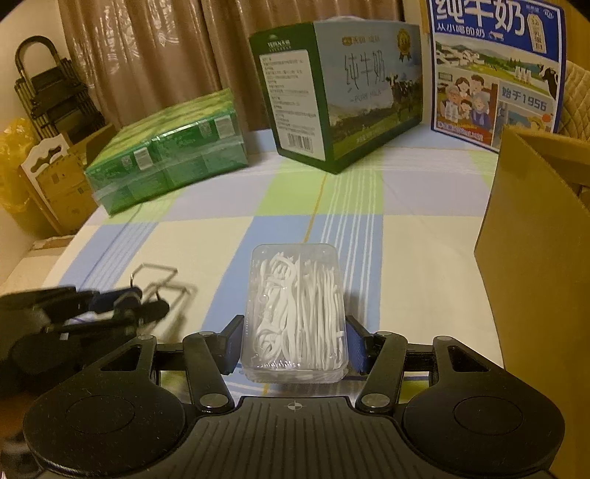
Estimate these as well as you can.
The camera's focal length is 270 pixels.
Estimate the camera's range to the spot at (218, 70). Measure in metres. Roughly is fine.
Somewhere near 1.10 m.
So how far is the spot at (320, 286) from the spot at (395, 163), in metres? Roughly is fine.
Around 0.29 m, point to point.
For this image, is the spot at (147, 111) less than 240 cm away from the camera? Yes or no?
yes
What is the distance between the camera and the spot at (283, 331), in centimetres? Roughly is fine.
Somewhere near 13 cm.
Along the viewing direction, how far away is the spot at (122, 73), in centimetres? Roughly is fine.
About 110 cm from the camera.
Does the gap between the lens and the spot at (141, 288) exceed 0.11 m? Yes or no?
yes
